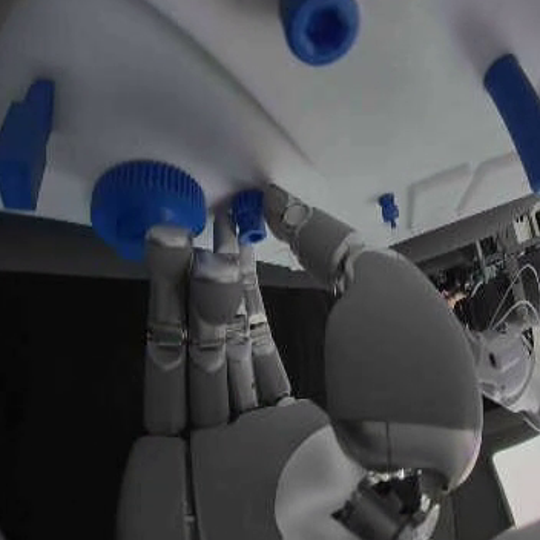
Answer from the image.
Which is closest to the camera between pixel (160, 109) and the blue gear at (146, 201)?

Pixel (160, 109), it seems.

